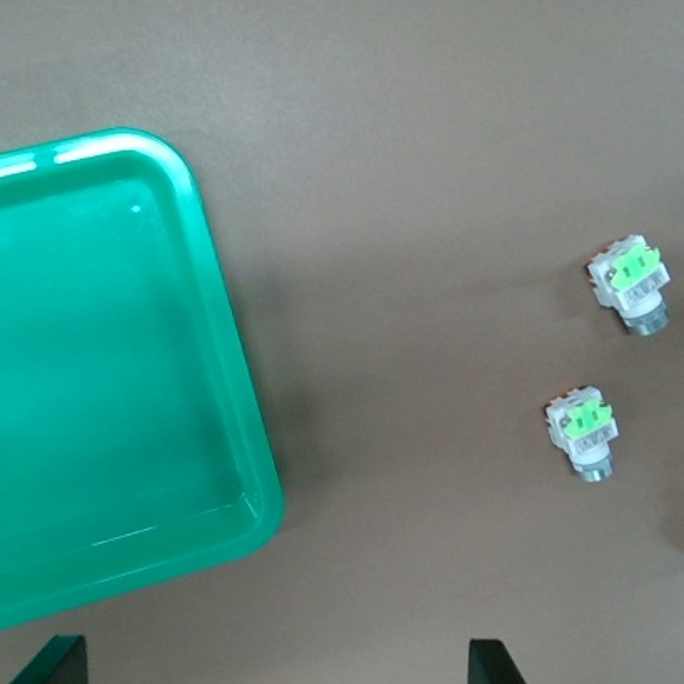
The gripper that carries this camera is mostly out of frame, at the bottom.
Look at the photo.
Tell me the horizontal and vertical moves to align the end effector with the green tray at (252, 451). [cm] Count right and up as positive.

(-3.2, 1.5)

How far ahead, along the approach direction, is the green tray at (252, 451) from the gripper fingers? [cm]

23.8

